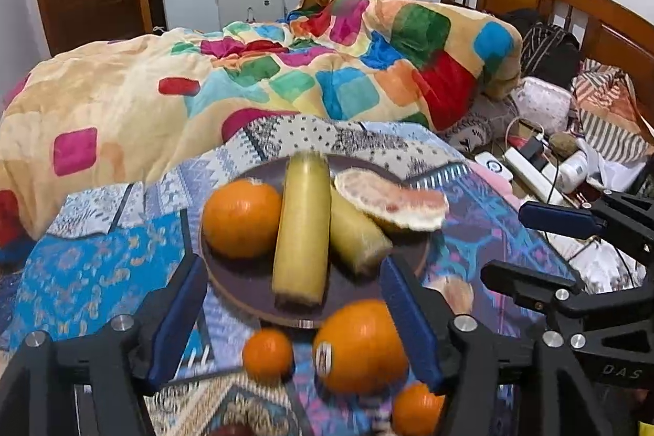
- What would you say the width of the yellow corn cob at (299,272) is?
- Roughly 3.5 cm
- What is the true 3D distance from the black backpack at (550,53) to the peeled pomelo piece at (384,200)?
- Roughly 100.7 cm
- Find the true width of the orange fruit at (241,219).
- Roughly 5.9 cm
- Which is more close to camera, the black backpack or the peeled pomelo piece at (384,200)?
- The peeled pomelo piece
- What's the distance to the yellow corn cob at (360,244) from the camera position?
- Roughly 22.4 cm
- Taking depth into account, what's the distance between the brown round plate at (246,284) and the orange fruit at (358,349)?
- Roughly 11.0 cm
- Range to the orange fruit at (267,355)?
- Roughly 17.4 cm
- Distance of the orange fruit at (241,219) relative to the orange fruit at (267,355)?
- Roughly 9.7 cm
